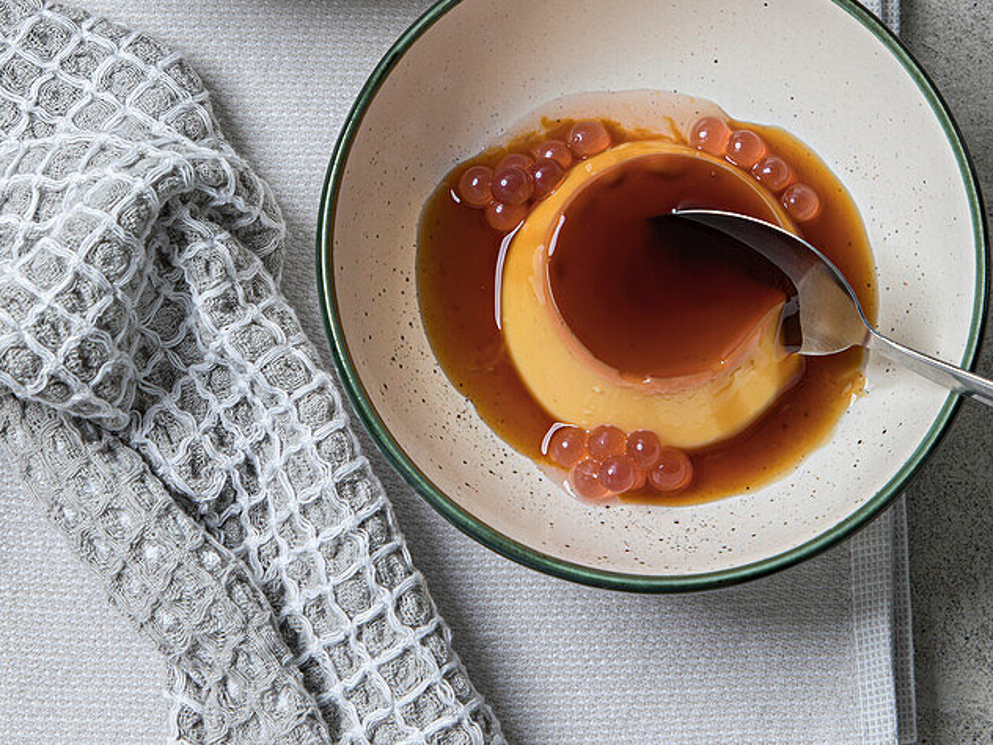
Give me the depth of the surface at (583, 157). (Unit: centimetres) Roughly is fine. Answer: Its depth is about 58 centimetres.
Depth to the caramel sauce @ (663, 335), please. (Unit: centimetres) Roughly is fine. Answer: Depth: 56 centimetres.
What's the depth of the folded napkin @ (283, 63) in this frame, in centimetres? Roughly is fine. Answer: 59 centimetres or so.
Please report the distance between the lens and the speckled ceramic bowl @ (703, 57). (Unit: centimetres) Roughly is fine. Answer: 59 centimetres from the camera.
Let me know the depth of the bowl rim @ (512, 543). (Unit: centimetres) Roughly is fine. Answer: I'd say 54 centimetres.
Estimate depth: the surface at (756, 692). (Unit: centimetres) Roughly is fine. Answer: It's roughly 58 centimetres from the lens.
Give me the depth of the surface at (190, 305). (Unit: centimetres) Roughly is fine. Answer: Depth: 58 centimetres.
